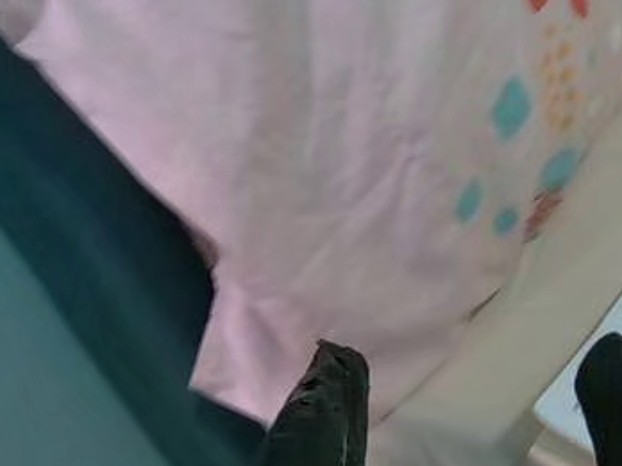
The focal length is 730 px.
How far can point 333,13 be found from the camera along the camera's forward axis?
337 mm

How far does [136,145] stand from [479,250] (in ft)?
0.628

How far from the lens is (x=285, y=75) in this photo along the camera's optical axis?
1.105ft

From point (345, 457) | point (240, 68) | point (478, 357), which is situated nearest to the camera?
point (345, 457)

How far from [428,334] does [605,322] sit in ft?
0.332

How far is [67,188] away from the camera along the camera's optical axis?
0.422 metres

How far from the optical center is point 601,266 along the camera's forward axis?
43.6 cm

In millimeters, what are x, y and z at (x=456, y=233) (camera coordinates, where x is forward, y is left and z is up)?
(393, -79, 0)

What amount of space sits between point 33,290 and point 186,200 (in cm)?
22.8

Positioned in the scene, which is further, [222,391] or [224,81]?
[222,391]

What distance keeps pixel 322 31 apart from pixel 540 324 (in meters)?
0.209

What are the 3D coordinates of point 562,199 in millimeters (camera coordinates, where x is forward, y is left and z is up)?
(456, -160, 22)

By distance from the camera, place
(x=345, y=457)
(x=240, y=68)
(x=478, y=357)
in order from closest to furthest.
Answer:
(x=345, y=457), (x=240, y=68), (x=478, y=357)

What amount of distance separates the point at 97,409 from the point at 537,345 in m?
0.358

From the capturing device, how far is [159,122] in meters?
0.332

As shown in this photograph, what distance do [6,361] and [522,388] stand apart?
0.349 metres

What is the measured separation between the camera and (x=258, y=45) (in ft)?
1.082

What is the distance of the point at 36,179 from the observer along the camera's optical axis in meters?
0.427

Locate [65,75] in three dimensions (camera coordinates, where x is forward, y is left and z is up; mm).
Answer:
(328, 102, 65)

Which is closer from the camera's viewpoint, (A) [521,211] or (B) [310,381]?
(B) [310,381]

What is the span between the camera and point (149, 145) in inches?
13.24

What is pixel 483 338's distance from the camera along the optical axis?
0.425 meters

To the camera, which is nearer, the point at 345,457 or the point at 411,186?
the point at 345,457
